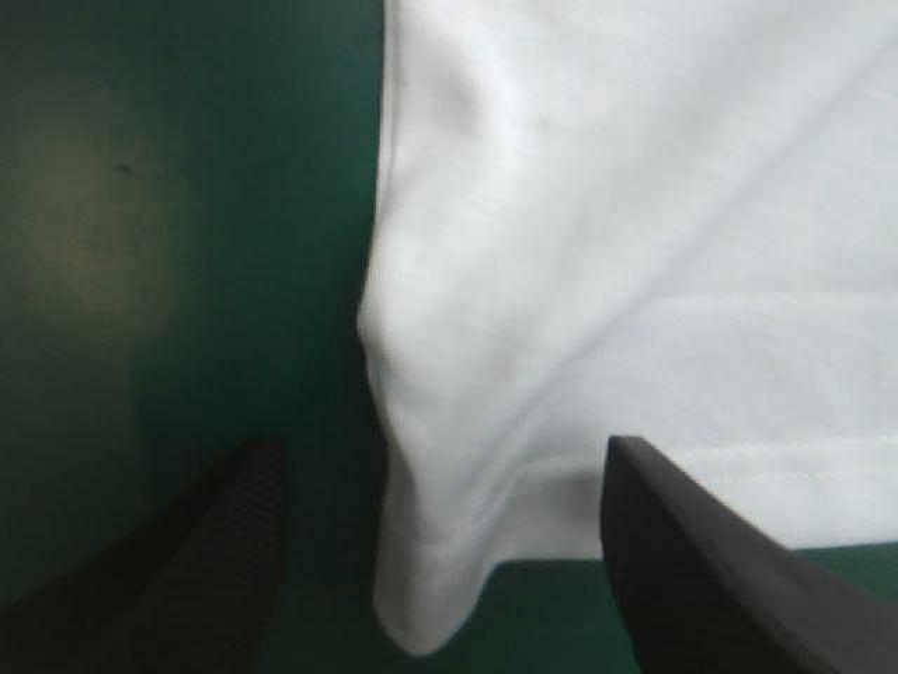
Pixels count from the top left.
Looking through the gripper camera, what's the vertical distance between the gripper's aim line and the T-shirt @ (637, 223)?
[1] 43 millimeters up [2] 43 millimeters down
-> 1
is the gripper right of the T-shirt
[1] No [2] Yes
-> 1
